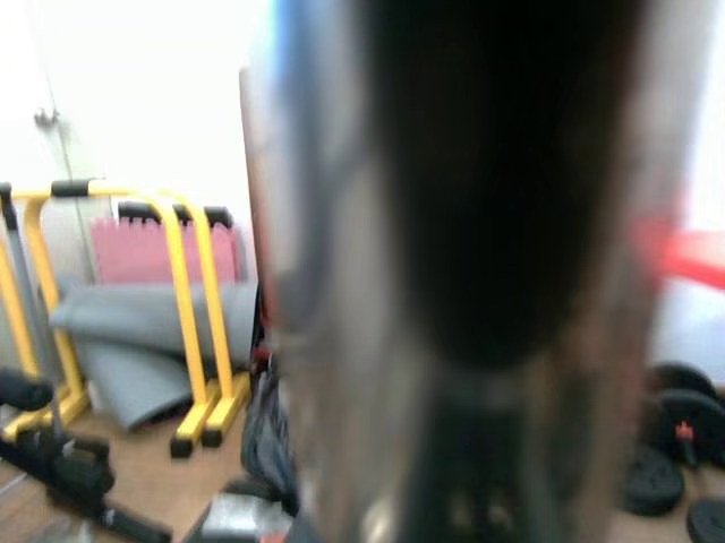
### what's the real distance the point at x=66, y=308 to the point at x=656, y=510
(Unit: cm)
158.8 cm

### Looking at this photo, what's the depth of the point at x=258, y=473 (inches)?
37.1 in

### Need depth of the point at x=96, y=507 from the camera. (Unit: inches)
39.9 in

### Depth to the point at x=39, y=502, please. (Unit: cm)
112.2 cm

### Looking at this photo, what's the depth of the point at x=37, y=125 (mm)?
1461 mm

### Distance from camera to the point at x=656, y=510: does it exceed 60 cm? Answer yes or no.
yes

